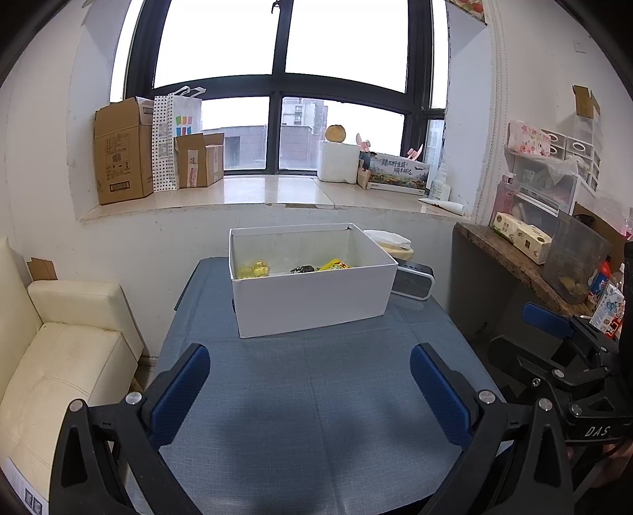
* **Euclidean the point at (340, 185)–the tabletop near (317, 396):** 86.4 cm
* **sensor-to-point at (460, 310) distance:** 101.7 cm
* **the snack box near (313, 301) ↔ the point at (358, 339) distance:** 11.0 cm
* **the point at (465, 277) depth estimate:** 90.7 cm
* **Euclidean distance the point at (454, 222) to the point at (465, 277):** 28.7 cm
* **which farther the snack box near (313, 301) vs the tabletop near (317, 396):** the snack box
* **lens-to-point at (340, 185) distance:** 97.4 cm
